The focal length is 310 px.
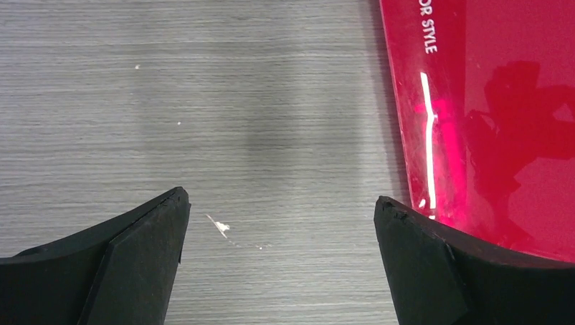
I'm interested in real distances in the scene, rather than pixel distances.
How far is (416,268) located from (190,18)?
0.198 m

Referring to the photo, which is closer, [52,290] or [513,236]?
[52,290]

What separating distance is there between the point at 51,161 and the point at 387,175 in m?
0.247

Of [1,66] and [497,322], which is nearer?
[497,322]

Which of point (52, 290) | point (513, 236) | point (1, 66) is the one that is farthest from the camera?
point (513, 236)

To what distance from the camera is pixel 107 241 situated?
0.280ft

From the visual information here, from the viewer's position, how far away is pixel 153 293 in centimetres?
11.0

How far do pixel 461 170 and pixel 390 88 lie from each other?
0.084m

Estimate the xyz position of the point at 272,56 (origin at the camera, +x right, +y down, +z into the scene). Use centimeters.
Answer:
(-1.0, -7.3, 21.1)

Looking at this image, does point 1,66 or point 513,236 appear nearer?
point 1,66

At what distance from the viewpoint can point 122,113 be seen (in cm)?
21.7

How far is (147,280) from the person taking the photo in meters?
0.105

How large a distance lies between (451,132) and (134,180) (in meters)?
0.236

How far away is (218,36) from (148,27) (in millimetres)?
46

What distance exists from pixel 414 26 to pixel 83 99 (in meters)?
0.233

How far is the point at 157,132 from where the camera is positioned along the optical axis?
22.0cm

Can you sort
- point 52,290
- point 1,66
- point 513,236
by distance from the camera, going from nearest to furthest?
point 52,290
point 1,66
point 513,236

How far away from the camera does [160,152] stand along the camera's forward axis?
22.3 centimetres

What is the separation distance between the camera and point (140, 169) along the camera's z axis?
0.226 metres

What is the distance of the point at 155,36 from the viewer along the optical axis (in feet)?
0.677

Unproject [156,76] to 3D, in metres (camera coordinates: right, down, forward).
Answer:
(-0.090, -0.059, 0.212)

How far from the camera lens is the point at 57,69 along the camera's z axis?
0.209 m

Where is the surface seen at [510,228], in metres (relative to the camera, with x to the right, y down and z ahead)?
(0.178, 0.053, 0.242)
